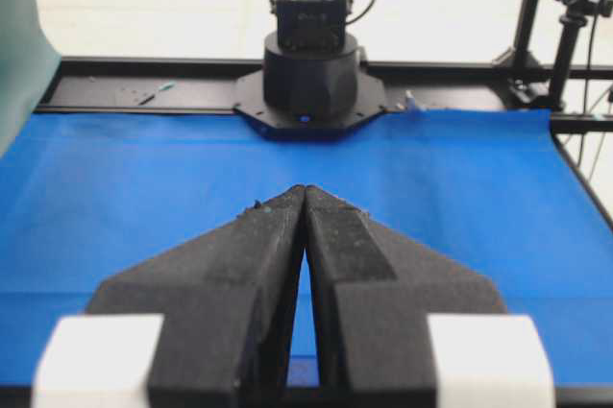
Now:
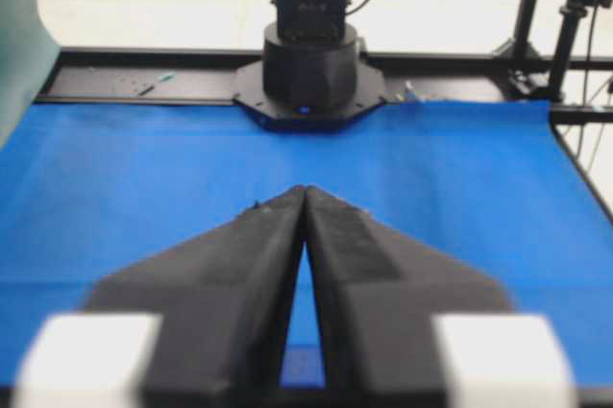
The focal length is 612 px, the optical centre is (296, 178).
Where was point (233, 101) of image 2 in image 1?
[234, 110]
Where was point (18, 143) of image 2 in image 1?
[18, 152]
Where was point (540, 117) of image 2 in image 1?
[541, 126]
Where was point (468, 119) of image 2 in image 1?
[468, 128]
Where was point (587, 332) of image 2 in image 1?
[590, 342]
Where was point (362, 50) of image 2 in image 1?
[362, 59]
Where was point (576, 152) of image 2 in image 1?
[576, 160]
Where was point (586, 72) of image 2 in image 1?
[586, 81]
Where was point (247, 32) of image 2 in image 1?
[247, 40]
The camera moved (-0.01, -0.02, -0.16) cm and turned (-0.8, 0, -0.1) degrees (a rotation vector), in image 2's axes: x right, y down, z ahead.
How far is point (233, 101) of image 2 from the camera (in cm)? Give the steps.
Match in image 1: (234, 110)
Lens distortion: small
With the camera's turn undone = (234, 110) rotated by (0.8, 0, 0.1) degrees = (234, 101)
Parallax in x = 234 − 233 = 1 px, too small to triangulate
Depth by eye ≈ 78.7 cm
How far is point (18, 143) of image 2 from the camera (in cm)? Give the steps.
Match in image 1: (18, 152)
Lens distortion: small
With the camera's turn undone = (18, 152) rotated by (0.8, 0, 0.1) degrees = (18, 143)
Parallax in x = 18 − 18 = 0 px, too small to triangulate
Depth by eye ≈ 72.3 cm
